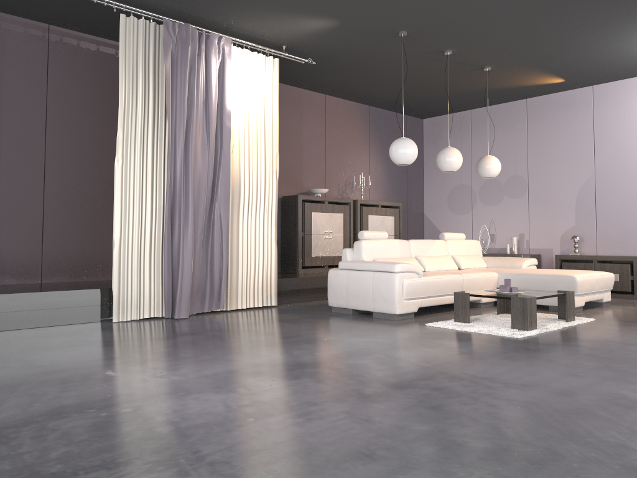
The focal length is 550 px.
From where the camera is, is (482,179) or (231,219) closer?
(231,219)

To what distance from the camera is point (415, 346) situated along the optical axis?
3871 millimetres

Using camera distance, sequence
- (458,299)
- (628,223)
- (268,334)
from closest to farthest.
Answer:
(268,334) → (458,299) → (628,223)

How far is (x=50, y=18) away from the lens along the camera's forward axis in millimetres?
5620

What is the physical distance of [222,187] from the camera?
561 cm

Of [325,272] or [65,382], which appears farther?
[325,272]

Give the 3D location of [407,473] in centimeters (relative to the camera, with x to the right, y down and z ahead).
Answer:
(28, 83, 174)

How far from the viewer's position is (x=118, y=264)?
500 cm

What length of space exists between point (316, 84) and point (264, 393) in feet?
19.5

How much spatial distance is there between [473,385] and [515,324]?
75.8 inches

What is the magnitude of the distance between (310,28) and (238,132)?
1342mm

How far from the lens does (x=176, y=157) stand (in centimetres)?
530

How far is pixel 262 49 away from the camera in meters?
6.21

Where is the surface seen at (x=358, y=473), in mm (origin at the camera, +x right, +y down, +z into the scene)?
(125, 825, 1739)

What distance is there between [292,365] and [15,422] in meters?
1.49

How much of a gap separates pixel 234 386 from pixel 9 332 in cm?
265

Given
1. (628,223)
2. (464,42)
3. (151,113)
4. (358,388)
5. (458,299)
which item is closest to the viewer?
(358,388)

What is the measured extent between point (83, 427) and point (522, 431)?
67.4 inches

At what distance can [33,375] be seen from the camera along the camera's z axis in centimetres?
300

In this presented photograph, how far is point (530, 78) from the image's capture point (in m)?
7.64

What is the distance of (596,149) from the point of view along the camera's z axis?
7.90m

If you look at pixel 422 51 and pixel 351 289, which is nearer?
pixel 351 289

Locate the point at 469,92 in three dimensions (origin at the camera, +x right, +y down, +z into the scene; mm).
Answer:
(2295, -1807, 8348)
